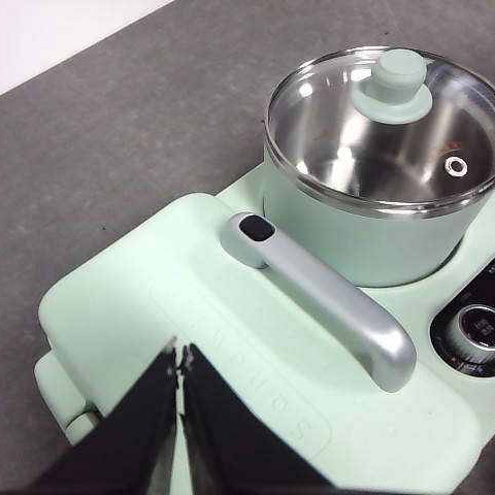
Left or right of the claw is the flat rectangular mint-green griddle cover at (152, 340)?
Confirmed: left.

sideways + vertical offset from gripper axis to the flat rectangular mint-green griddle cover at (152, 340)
It's 1.9 centimetres left and 9.2 centimetres down in the gripper's frame.

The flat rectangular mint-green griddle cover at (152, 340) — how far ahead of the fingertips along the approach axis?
That'd be 15.9 centimetres.

